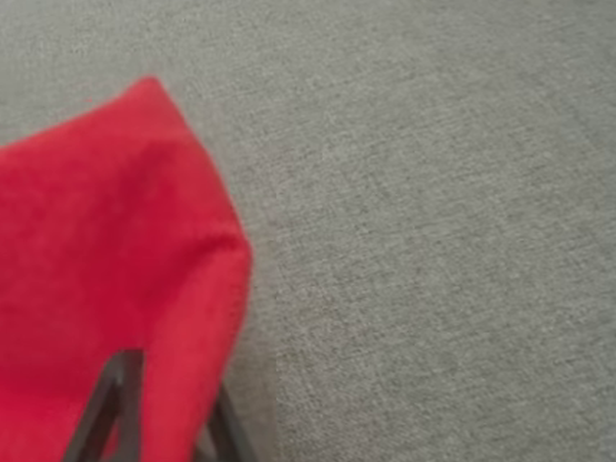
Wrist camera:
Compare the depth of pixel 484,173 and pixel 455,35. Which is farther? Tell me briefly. Pixel 455,35, by depth.
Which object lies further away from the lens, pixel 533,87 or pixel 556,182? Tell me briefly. The farther one is pixel 533,87.
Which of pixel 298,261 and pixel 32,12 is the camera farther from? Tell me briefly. Pixel 32,12 sits farther back.
